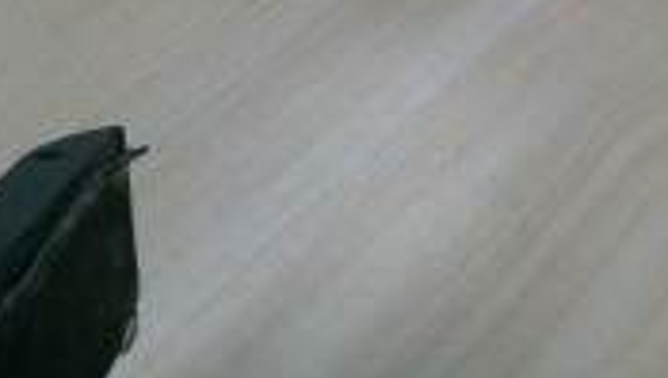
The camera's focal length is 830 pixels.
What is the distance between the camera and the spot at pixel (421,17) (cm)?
16.4 centimetres
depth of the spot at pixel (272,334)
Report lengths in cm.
13.2 centimetres
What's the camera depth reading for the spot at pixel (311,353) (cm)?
13.1 centimetres
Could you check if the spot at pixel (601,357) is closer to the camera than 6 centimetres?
no
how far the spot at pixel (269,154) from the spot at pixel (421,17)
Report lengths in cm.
4.4 centimetres
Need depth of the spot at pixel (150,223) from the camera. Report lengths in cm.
14.0 centimetres
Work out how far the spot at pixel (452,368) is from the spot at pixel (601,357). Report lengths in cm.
2.4 centimetres
